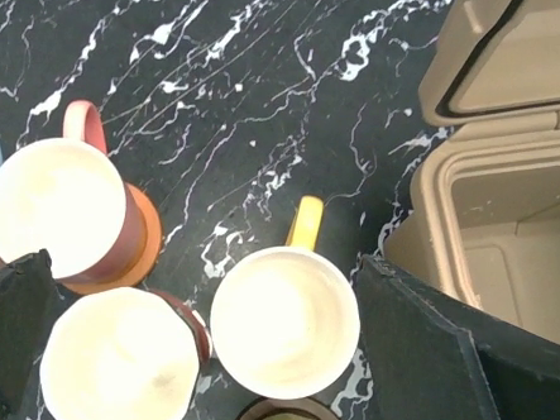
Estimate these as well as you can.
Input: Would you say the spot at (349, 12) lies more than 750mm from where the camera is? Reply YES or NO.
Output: NO.
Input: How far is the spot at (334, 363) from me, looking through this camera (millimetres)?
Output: Roughly 297mm.
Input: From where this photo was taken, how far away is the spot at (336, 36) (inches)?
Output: I'd estimate 17.9in.
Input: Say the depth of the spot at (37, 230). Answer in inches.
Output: Roughly 11.8in.
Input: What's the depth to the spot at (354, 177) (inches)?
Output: That's 17.0in.
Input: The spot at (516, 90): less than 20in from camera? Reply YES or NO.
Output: YES.
